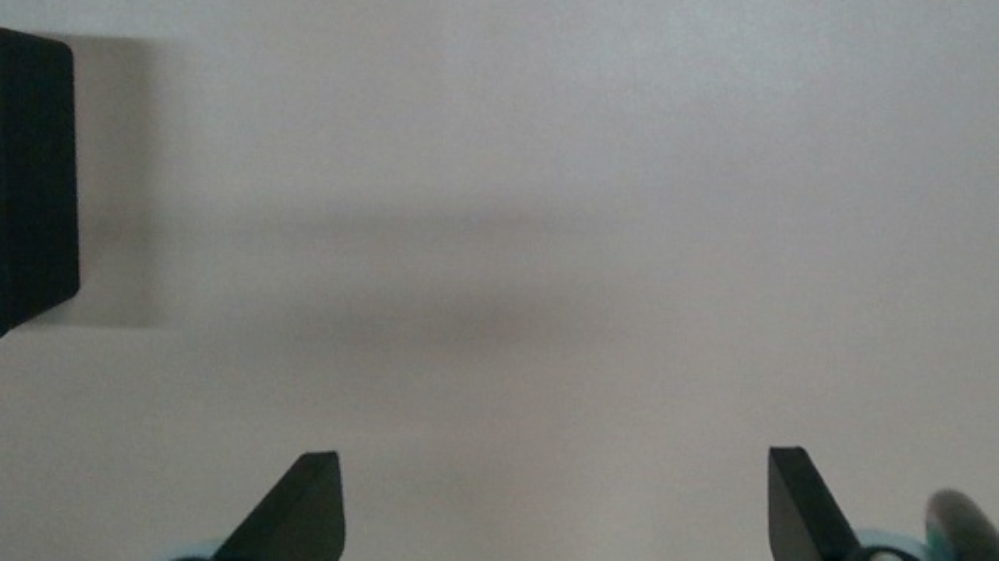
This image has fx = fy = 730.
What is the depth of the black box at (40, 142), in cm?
57.8
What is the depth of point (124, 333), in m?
0.642
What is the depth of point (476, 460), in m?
0.664
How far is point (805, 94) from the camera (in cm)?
62.6
